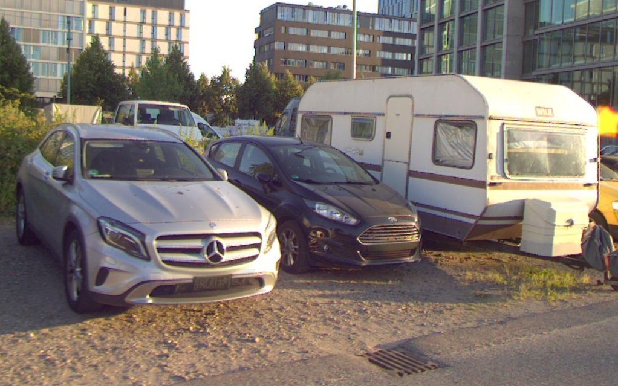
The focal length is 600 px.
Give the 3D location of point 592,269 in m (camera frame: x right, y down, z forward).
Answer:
(3.51, 0.90, 8.01)

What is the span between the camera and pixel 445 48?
219ft

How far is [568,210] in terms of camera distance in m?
7.62

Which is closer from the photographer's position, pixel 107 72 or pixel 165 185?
pixel 165 185

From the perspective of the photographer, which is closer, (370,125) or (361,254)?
(361,254)

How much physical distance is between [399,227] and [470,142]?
5.15 feet

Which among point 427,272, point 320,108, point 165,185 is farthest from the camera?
point 320,108

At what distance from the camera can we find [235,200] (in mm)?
5302

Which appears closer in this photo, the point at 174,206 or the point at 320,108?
the point at 174,206

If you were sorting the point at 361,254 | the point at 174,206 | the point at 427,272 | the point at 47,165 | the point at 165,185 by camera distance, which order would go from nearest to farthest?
1. the point at 174,206
2. the point at 165,185
3. the point at 47,165
4. the point at 361,254
5. the point at 427,272

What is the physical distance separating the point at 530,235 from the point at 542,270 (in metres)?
0.64

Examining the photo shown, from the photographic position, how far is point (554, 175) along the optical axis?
7.90 metres

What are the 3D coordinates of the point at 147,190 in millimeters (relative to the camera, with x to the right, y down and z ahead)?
(-1359, -18, 4907)

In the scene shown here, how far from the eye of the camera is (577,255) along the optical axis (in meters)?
7.35

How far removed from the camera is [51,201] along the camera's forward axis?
16.9ft

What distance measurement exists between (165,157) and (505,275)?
4238 mm

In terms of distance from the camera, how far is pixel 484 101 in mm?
7313

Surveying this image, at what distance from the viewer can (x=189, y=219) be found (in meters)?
4.59

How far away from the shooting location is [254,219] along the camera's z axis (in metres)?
5.02

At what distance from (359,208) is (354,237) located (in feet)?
1.34

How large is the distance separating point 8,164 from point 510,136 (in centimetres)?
755

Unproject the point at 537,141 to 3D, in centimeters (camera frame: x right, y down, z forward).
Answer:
(282, -63, 781)

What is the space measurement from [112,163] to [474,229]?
4649 millimetres
